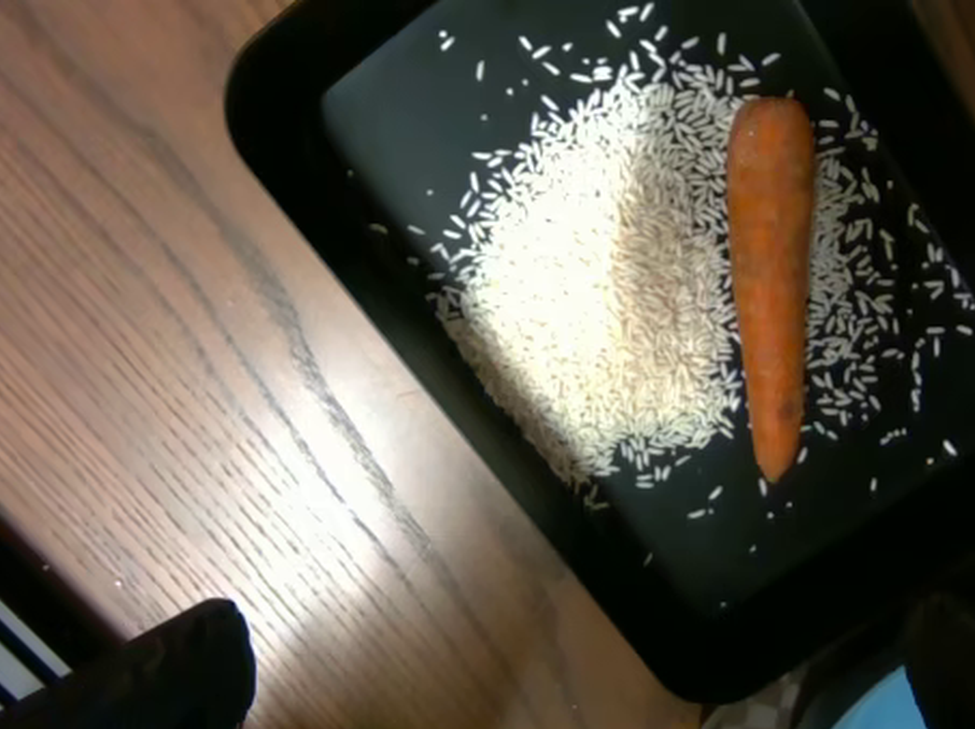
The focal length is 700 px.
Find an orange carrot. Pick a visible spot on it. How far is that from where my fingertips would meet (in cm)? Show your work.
Where the fingertips would meet: at (566, 635), depth ≈ 9.5 cm
Orange carrot: at (771, 160), depth ≈ 21.8 cm
Forward = object depth - fingertip depth = 21.8 - 9.5 = 12.3 cm
Right of the fingertips ≈ 6.3 cm
Down from the fingertips ≈ -10.5 cm
Total distance = √(forward² + right² + down²) = √(12.3² + 6.3² + (-10.5)²) = 17.4 cm
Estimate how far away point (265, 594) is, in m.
0.284
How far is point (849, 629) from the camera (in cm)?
24.8
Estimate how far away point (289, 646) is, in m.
0.290
